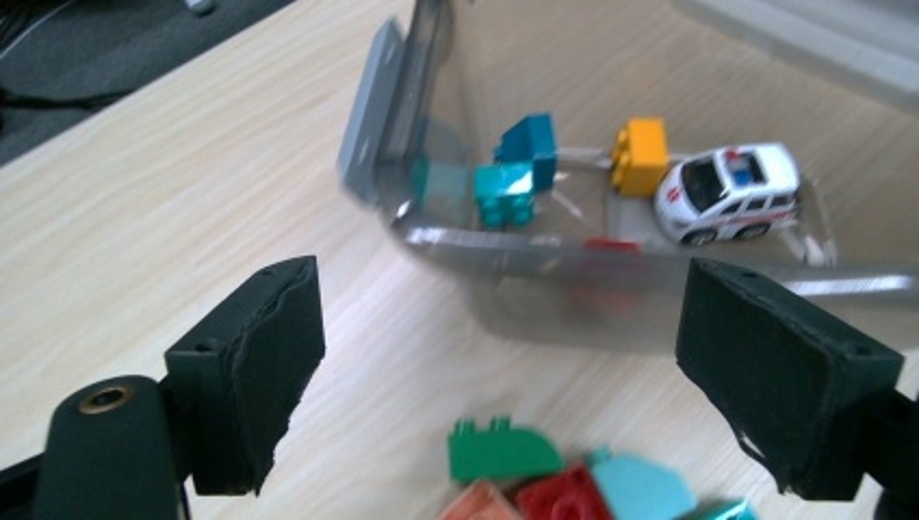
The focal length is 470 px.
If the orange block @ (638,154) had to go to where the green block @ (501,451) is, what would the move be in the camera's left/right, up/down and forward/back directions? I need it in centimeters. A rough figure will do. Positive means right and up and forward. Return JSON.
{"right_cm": -8, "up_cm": -14, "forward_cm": -6}
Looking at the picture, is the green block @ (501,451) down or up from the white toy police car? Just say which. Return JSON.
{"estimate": "down"}
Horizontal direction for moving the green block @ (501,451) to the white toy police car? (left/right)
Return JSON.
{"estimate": "right"}
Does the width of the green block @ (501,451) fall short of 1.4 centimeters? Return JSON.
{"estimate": false}
